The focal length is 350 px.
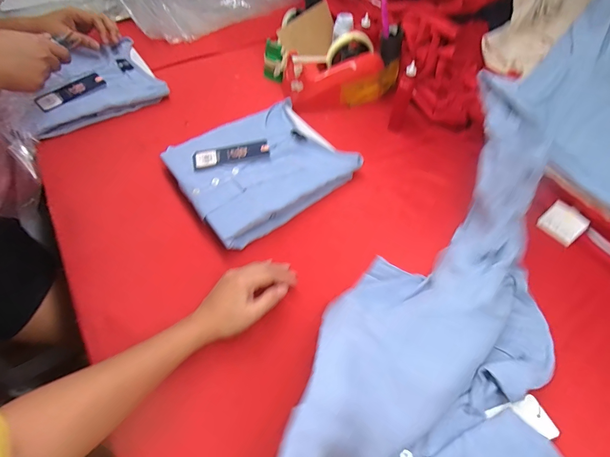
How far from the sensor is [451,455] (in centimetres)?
37.6

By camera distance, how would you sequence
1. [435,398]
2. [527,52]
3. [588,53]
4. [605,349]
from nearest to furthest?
[435,398] → [605,349] → [588,53] → [527,52]

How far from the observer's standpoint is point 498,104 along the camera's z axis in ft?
1.575

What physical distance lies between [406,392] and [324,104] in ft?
1.733

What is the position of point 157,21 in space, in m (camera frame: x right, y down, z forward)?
(-0.350, -0.493, 0.827)

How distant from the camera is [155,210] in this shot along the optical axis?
56.0 cm

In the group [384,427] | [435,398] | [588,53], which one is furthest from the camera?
[588,53]

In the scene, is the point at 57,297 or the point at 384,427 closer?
the point at 384,427

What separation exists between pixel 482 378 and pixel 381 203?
0.294 metres

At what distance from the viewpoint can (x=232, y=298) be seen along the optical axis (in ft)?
1.376

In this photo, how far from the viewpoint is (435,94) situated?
647 mm

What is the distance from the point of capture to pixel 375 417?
330 mm

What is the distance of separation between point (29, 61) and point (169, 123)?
21.3 cm

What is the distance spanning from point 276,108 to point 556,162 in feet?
1.511

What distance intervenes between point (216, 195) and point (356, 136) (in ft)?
0.952

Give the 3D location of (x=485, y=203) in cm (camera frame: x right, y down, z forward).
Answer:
(25.1, -3.5, 48.6)

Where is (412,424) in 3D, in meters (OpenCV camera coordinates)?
(0.110, 0.202, 0.359)

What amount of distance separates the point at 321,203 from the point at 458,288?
0.240 metres

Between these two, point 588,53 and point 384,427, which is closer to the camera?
point 384,427

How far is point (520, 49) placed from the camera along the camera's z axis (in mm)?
568

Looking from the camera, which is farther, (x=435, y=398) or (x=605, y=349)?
(x=605, y=349)

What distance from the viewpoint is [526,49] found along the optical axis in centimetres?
56.3

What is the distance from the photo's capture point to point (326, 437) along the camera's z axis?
299mm
